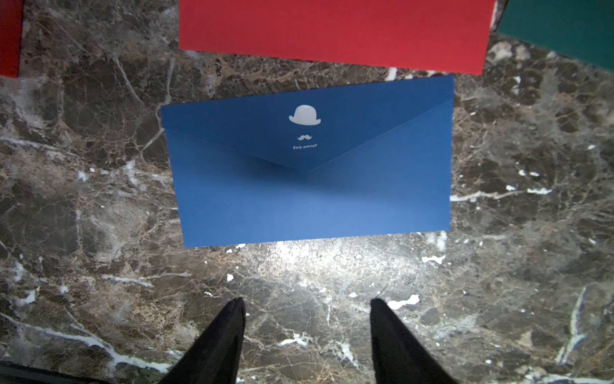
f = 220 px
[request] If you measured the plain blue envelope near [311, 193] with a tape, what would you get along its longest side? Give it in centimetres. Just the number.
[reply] 22.0
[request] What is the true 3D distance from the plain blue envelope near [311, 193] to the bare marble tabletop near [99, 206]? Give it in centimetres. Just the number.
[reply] 18.2
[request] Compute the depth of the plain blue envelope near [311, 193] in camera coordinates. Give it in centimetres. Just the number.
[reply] 17.3
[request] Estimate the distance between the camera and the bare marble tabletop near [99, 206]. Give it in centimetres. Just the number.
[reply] 18.4
